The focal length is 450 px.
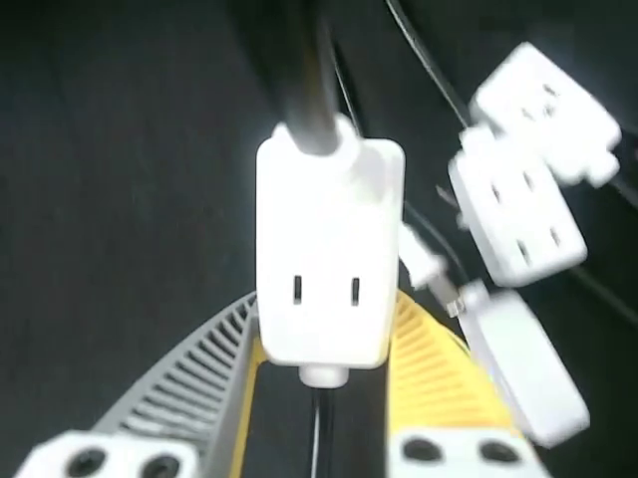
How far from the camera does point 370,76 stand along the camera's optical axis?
0.200 m

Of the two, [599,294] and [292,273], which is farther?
[599,294]

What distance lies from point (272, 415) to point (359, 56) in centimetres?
16.3

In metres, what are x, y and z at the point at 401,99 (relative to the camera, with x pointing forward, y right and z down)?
(0.198, 0.040, -0.058)

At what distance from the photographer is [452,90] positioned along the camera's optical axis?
195 mm

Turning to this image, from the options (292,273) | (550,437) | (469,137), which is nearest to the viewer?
(292,273)

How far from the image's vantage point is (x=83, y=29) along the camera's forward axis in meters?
0.220

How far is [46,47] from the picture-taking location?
0.732 ft

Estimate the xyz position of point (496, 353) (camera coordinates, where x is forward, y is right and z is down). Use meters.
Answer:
(0.162, 0.067, 0.043)

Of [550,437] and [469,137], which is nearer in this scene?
[550,437]

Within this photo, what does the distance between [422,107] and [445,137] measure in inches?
0.66

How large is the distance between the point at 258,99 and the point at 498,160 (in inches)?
4.19

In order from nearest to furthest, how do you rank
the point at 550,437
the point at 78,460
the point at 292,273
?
1. the point at 78,460
2. the point at 292,273
3. the point at 550,437

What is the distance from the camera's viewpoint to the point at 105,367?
211 mm

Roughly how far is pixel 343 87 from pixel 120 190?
4.48 inches

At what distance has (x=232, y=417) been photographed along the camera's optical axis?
8.8 cm

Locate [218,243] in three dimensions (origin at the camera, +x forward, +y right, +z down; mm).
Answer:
(206, -41, 5)

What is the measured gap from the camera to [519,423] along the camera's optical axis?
16.5 cm

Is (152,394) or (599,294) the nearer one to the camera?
(152,394)

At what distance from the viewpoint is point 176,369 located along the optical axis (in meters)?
0.093

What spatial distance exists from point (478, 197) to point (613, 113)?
0.077 meters

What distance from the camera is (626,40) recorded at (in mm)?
187

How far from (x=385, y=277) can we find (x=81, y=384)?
17.6 centimetres
